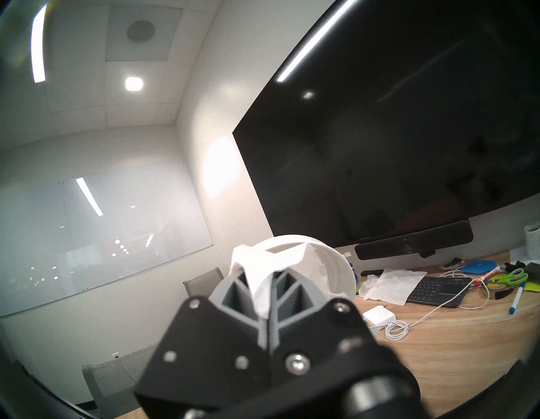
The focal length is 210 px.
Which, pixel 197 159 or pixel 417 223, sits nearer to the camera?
pixel 417 223

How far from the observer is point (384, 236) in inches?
31.43

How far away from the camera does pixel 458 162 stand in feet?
1.759

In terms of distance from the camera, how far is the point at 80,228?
185.3cm

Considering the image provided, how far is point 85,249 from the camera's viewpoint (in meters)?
1.826

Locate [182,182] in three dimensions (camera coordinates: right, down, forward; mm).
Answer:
(-1118, -326, 2612)

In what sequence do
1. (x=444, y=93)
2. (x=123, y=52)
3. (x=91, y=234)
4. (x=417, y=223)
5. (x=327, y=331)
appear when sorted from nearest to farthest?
(x=327, y=331), (x=444, y=93), (x=417, y=223), (x=123, y=52), (x=91, y=234)

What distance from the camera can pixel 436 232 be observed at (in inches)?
25.19

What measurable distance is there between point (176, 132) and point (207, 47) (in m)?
1.337

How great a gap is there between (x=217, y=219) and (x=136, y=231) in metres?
0.912

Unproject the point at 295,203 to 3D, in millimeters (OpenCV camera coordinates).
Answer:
(149, -24, 1138)

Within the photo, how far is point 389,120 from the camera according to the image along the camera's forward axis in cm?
66.7

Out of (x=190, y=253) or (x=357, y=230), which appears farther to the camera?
(x=190, y=253)

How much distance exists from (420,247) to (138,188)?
104.98 inches

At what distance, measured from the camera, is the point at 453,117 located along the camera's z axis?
0.510 meters

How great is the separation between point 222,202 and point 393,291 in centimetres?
175.2

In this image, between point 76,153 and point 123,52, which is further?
point 76,153

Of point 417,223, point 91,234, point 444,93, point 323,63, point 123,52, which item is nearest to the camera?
point 444,93

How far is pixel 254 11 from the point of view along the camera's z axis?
1.186m

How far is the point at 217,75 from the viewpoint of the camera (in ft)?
5.521

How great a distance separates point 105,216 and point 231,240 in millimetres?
1398

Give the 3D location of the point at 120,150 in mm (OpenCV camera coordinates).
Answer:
(-1808, -696, 2293)

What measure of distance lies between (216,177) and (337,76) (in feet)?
5.162
